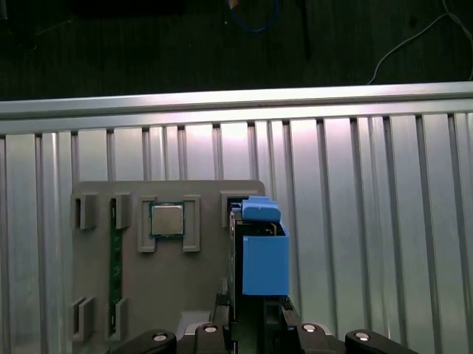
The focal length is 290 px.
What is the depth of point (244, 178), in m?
0.33
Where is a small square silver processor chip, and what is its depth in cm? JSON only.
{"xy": [166, 217], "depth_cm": 29.8}
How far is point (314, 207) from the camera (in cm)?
32.9
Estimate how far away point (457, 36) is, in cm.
122.5
